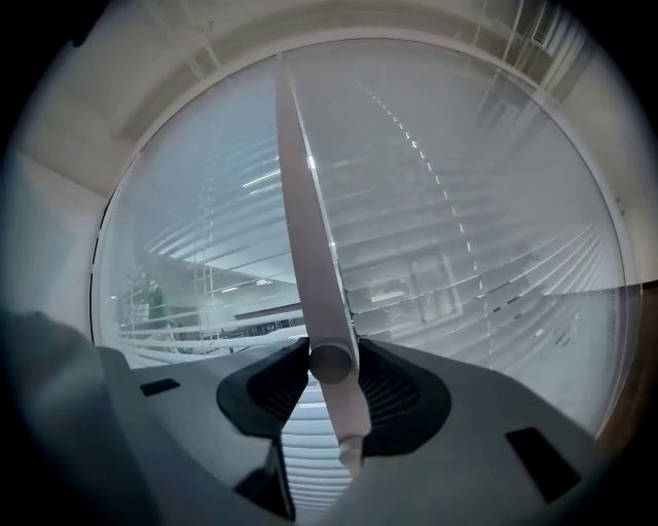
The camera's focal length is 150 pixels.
pixel (319, 354) z distance from camera = 10.1 cm
